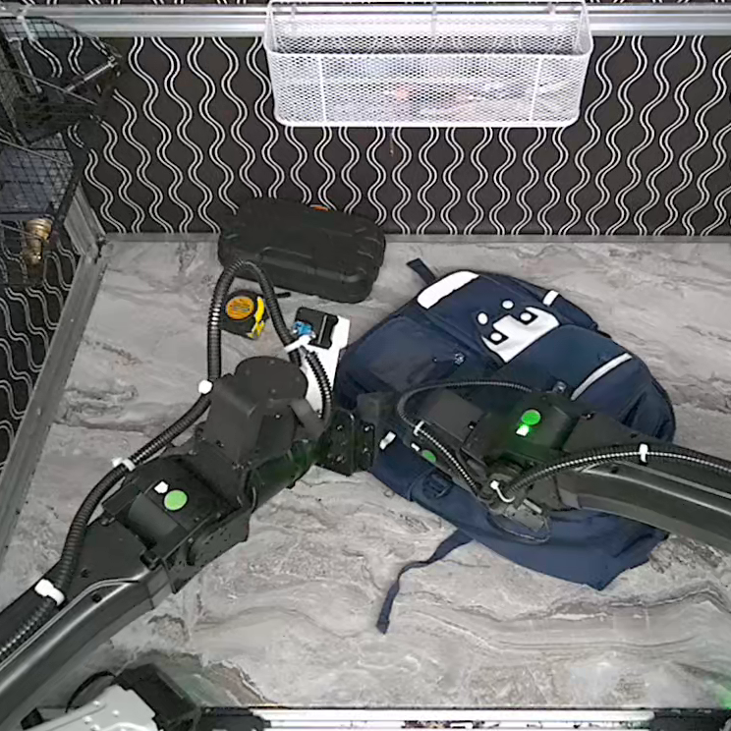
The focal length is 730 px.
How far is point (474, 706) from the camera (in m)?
0.79
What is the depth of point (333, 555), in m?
0.90
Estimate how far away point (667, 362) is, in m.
1.08
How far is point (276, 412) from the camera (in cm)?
53.8
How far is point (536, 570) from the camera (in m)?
0.87
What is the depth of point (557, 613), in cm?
85.3
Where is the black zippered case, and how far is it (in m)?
(336, 253), 1.126 m
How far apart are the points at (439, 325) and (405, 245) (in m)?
0.27
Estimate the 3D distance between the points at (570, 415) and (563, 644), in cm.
39.2
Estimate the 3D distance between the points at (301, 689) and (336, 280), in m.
0.55
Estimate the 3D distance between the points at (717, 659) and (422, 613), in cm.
33.4
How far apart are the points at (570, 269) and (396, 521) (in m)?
0.51
